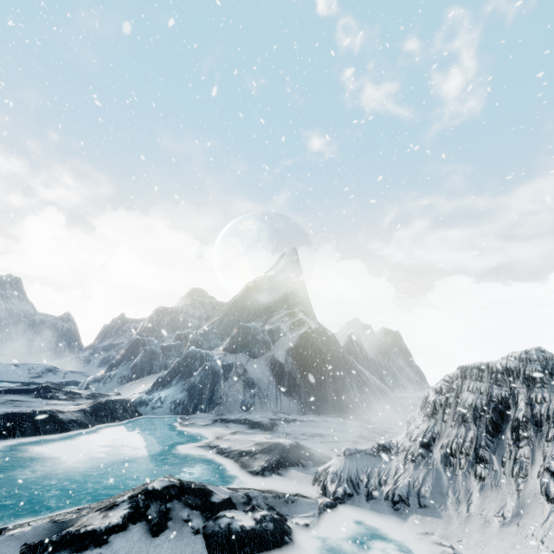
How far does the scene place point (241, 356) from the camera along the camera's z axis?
3388 centimetres

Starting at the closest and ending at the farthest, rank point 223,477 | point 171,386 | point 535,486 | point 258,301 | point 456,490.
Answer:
1. point 535,486
2. point 456,490
3. point 223,477
4. point 171,386
5. point 258,301

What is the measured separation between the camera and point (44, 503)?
7746mm

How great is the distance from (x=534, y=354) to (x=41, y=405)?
96.1 feet

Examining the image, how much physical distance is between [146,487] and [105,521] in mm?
1006

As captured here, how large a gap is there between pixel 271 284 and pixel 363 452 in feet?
163

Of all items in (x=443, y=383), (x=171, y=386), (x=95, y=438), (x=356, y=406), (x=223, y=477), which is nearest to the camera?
(x=223, y=477)

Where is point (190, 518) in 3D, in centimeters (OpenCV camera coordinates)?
(-195, 541, 621)

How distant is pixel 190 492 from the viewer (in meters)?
6.89

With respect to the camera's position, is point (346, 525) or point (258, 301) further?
point (258, 301)

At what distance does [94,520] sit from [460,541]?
8.46m

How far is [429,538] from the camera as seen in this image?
6992 mm

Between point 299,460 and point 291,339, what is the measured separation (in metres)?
26.3

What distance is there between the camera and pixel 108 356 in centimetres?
7812

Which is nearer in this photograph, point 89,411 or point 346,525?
point 346,525

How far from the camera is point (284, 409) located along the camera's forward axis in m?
26.8

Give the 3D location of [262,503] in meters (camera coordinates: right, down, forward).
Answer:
(-0.39, 6.25, 7.65)

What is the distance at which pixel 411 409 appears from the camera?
36.3m

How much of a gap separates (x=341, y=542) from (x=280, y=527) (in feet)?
5.63

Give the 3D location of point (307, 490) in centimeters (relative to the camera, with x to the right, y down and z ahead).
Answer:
(105, 729, 947)

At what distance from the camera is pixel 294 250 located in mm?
68812

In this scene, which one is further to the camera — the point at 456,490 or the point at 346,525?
the point at 456,490

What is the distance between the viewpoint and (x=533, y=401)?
902cm
